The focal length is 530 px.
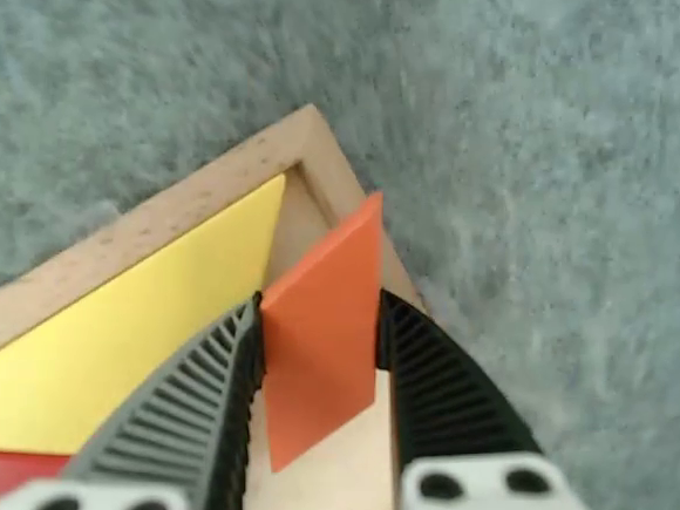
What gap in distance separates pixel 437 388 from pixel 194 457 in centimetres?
4.2

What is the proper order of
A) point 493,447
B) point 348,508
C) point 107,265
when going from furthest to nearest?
point 348,508
point 107,265
point 493,447

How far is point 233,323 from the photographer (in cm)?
10.7

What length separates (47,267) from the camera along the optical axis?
0.105m

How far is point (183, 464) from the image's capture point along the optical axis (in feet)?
0.258

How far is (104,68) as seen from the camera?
0.108 metres

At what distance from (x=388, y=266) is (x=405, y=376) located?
0.142ft

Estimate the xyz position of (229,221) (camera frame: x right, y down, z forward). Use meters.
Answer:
(-0.024, -0.007, 0.114)

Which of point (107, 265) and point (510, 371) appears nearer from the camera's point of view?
point (107, 265)

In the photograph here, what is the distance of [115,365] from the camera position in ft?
0.370

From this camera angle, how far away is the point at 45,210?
0.107 meters

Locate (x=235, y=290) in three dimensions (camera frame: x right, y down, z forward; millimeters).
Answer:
(-23, 8, 118)

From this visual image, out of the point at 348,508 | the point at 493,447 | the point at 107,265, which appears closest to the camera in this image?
the point at 493,447

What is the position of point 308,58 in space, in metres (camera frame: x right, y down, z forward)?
(-0.007, -0.044, 0.119)

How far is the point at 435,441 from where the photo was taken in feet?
0.272

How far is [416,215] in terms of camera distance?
0.138 metres

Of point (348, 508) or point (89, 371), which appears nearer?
point (89, 371)

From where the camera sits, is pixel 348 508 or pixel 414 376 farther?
pixel 348 508

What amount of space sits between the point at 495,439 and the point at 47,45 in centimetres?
10.8

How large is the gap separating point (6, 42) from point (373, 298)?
0.289ft

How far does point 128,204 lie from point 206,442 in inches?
2.18

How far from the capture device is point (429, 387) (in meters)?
0.094

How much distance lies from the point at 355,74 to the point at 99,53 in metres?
0.055
